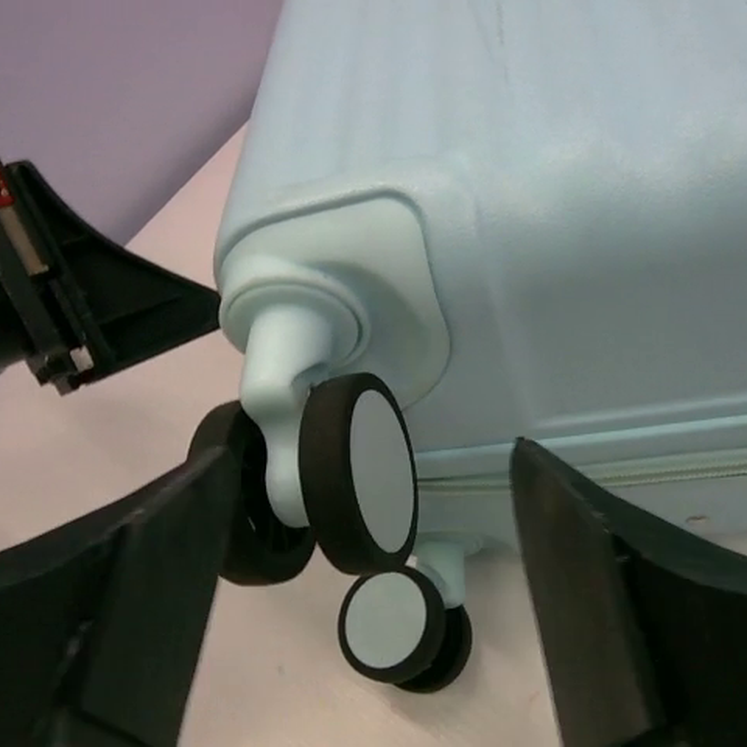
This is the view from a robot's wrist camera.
(1) Fingertips: closer than 63 millimeters to the black double caster wheel at pixel 402,638?
Solution: No.
